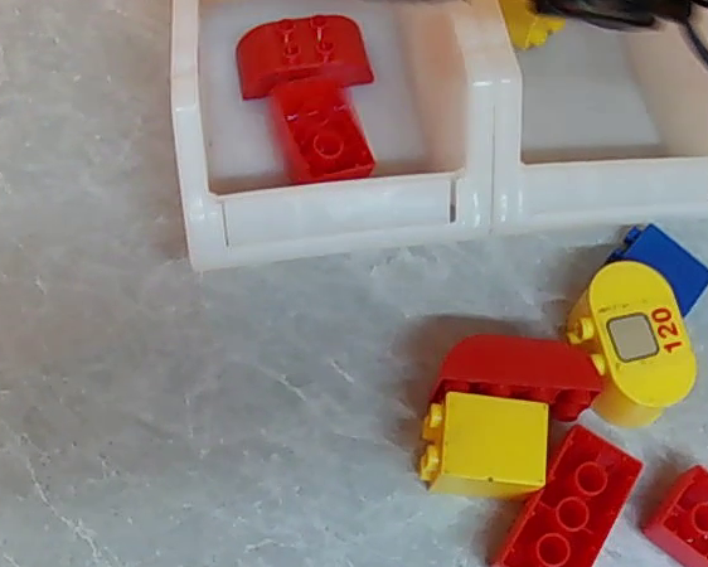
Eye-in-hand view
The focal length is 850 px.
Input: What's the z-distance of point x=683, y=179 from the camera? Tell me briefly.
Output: Approximately 34.6 centimetres.
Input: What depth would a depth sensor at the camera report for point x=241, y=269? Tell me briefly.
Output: 35.9 centimetres from the camera.
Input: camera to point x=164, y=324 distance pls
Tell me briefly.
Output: Depth: 34.6 centimetres.
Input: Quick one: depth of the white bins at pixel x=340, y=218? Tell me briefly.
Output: Maybe 32.9 centimetres.
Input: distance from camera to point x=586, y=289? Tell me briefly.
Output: I'd estimate 33.4 centimetres.
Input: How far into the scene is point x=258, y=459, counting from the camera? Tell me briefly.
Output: Somewhere near 32.4 centimetres.
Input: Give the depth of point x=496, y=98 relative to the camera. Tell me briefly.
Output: Maybe 31.6 centimetres.
